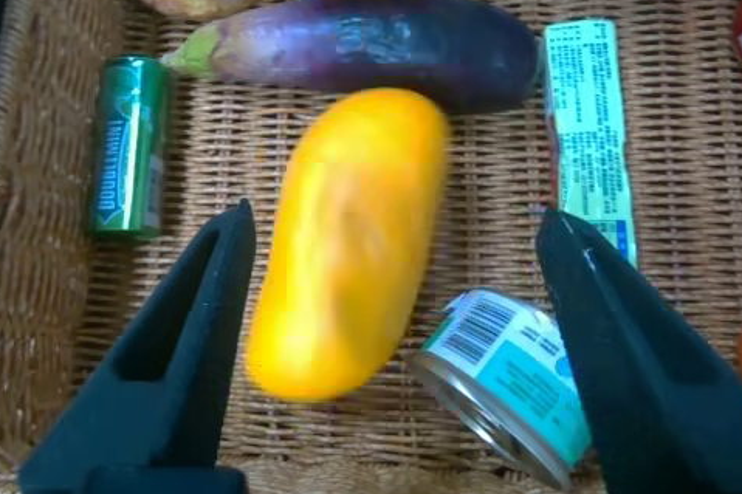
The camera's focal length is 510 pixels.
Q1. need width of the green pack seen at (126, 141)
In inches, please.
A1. 1.1 in

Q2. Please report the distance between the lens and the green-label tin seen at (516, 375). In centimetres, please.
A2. 15.2 cm

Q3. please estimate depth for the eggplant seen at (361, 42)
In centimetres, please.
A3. 20.7 cm

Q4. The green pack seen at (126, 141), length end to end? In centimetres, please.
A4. 8.5 cm

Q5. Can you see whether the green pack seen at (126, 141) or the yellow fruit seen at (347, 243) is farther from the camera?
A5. the green pack

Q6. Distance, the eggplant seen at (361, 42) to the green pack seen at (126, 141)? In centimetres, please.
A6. 11.3 cm

